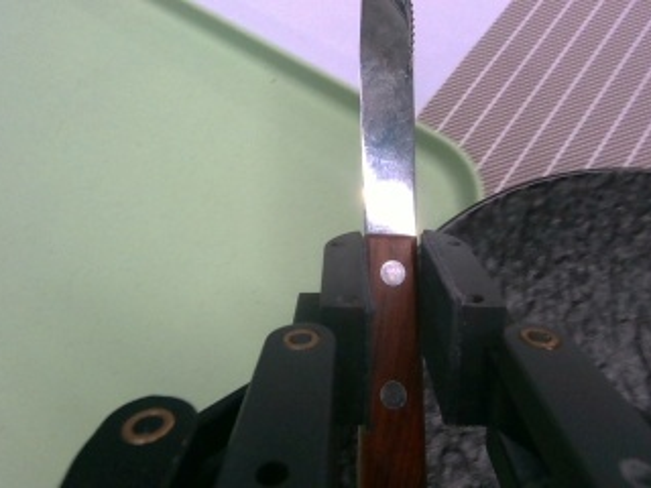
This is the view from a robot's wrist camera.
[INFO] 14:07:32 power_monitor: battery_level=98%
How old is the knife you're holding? I can't tell the knife's age from a photo.
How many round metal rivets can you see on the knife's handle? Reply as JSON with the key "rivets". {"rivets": 2}
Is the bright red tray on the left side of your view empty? The tray on the left is pale green, not bright red, and the part I can see looks empty.
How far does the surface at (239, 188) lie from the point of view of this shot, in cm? ~20.4 cm.
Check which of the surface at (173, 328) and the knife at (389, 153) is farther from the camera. The surface at (173, 328).
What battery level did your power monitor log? The power monitor logged a battery level of 98%.
